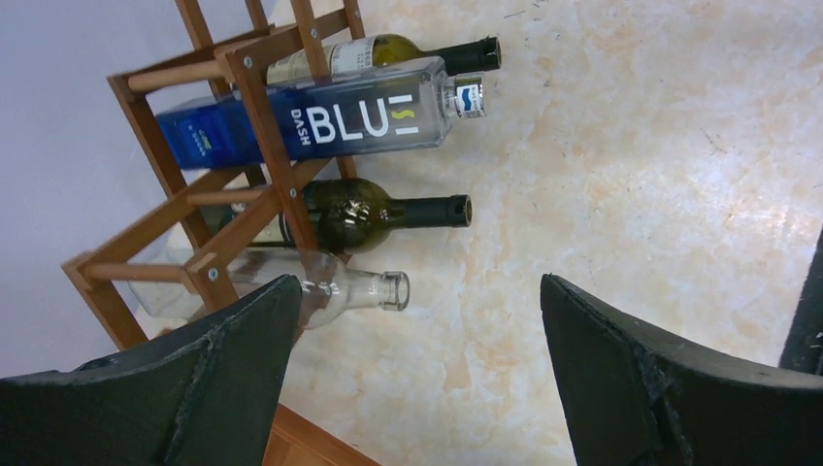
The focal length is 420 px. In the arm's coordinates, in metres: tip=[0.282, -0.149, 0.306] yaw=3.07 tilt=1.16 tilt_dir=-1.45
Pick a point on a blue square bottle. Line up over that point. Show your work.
Blue square bottle: at (331, 121)
Going straight down, the gripper lands at: (541, 322)
Error right in the picture ~ -0.130 m
Error up in the picture ~ 0.154 m
Picture right, in the arm's axes = (cos(yaw), sin(yaw)) = (cos(3.07), sin(3.07)) = (-0.997, 0.072)
Picture up, in the arm's axes = (-sin(yaw), cos(yaw)) = (-0.072, -0.997)
Move = error right * picture right + error up * picture up = -0.130 * (-0.997, 0.072) + 0.154 * (-0.072, -0.997) = (0.119, -0.163) m
New position = tip + move = (0.282, -0.149) + (0.119, -0.163) = (0.401, -0.312) m
Distance to move = sqrt(0.119**2 + (-0.163)**2) = 0.202 m
Lined up already (within 0.02 m)? 0.202 >= 0.02, so no
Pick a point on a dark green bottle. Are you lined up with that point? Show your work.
Dark green bottle: at (369, 211)
Going straight down, the gripper lands at: (541, 322)
Error right in the picture ~ -0.133 m
Error up in the picture ~ 0.099 m
Picture right, in the arm's axes = (cos(yaw), sin(yaw)) = (cos(3.07), sin(3.07)) = (-0.997, 0.072)
Picture up, in the arm's axes = (-sin(yaw), cos(yaw)) = (-0.072, -0.997)
Move = error right * picture right + error up * picture up = -0.133 * (-0.997, 0.072) + 0.099 * (-0.072, -0.997) = (0.125, -0.108) m
New position = tip + move = (0.282, -0.149) + (0.125, -0.108) = (0.407, -0.257) m
Distance to move = sqrt(0.125**2 + (-0.108)**2) = 0.165 m
Lined up (within 0.02 m)? 0.165 >= 0.02, so no
